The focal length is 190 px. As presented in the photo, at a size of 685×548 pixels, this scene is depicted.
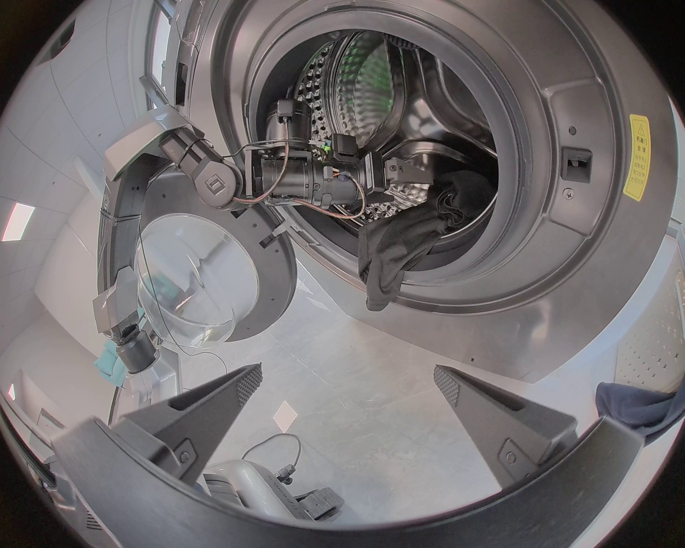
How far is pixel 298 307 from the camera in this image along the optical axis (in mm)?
847

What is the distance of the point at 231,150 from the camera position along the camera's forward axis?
250mm

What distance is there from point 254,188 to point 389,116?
0.353 metres

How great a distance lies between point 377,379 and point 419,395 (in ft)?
0.403

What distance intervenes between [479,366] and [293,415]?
0.558 meters

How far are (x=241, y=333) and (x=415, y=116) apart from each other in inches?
26.32

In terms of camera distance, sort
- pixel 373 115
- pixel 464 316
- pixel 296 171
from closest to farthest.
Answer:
pixel 296 171, pixel 464 316, pixel 373 115

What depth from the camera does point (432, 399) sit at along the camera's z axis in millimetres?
369

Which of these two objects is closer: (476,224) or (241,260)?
(476,224)

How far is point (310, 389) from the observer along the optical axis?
54.1cm

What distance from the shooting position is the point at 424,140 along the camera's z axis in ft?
1.066

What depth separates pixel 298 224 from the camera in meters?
0.338

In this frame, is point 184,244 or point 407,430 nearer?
point 184,244

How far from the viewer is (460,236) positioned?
0.730ft

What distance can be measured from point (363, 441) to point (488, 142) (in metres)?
0.725

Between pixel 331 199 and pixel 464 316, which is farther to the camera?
pixel 464 316

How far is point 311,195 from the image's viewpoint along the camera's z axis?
187 mm

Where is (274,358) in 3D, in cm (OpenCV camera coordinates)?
(-28.3, 35.6, 70.7)

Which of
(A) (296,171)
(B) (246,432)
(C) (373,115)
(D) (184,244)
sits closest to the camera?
(A) (296,171)

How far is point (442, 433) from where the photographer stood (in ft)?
0.997

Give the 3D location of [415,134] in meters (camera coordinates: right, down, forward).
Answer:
(0.158, -0.298, 0.325)

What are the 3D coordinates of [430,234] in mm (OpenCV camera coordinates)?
(128, -57, 252)

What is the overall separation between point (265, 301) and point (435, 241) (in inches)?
14.62
